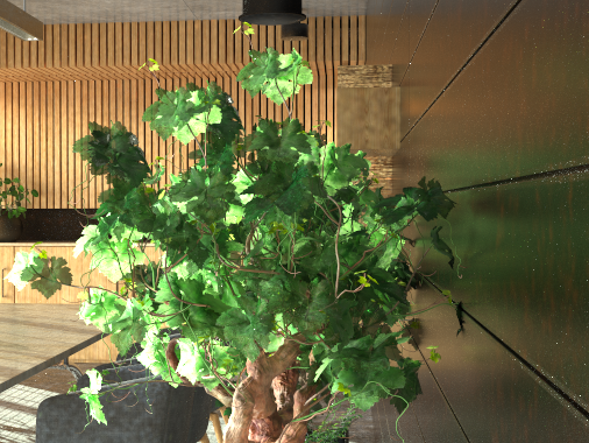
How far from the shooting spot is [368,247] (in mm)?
2287

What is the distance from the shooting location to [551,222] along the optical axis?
111 centimetres

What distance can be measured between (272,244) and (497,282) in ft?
2.19

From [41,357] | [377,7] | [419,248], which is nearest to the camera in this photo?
[419,248]

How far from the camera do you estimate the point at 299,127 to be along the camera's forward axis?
1.84m

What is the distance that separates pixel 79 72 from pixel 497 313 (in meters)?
9.73

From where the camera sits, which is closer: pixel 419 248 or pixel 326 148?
pixel 326 148

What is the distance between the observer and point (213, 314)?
1911 mm

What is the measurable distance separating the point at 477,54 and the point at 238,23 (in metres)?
8.64

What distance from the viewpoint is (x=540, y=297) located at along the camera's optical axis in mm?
1166

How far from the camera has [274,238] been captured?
207 centimetres

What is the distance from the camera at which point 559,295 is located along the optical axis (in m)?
1.07

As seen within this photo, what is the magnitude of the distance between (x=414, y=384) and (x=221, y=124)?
628mm

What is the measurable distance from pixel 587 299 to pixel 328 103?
34.1ft

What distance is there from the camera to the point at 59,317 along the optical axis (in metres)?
6.54

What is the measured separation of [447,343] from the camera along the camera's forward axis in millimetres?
2197

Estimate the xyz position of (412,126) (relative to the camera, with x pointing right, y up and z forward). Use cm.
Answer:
(37, 30, 329)

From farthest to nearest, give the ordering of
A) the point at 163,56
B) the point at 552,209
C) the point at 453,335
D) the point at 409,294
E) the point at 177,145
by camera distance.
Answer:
the point at 177,145 → the point at 163,56 → the point at 409,294 → the point at 453,335 → the point at 552,209

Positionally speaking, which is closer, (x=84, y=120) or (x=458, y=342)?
(x=458, y=342)

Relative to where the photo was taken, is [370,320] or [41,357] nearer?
[370,320]

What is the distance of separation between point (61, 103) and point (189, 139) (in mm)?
10047

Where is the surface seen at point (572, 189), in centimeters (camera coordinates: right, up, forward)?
(26, 3, 101)

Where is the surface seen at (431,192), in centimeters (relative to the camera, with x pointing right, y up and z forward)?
(24, 5, 186)
